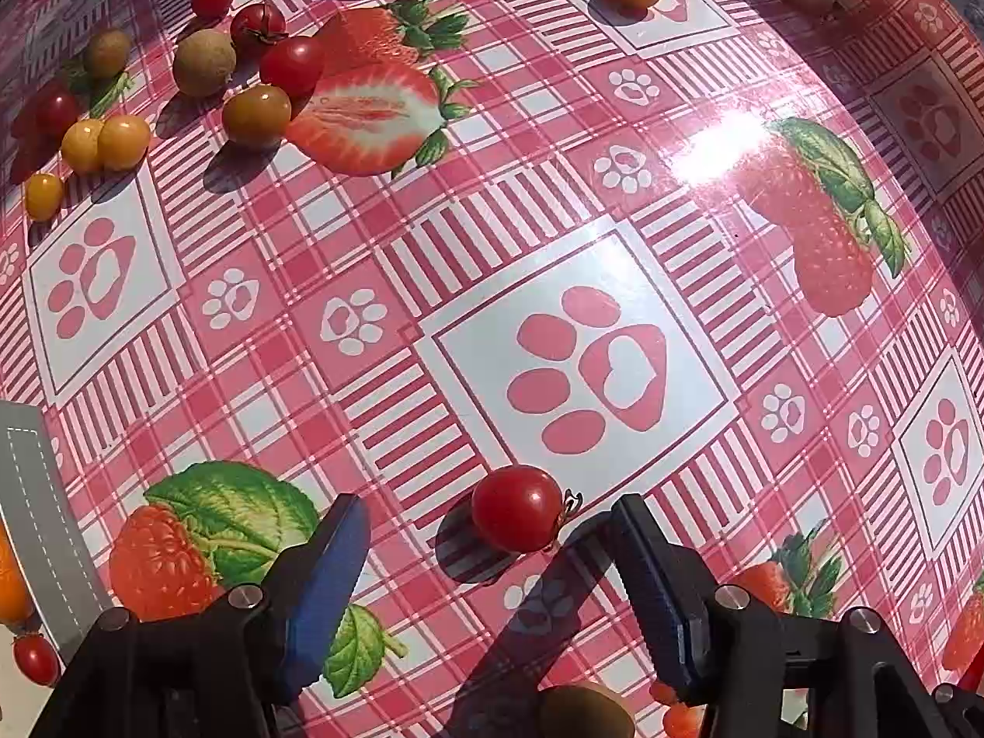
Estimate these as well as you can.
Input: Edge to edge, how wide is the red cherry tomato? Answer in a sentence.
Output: The physical width of the red cherry tomato comes out to 2cm.
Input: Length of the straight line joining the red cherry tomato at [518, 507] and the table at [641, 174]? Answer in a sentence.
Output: The segment joining the red cherry tomato and the table has a length of 11cm.
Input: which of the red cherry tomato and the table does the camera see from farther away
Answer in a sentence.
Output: Looking at the red cherry tomato and the table, the one further back is the table.
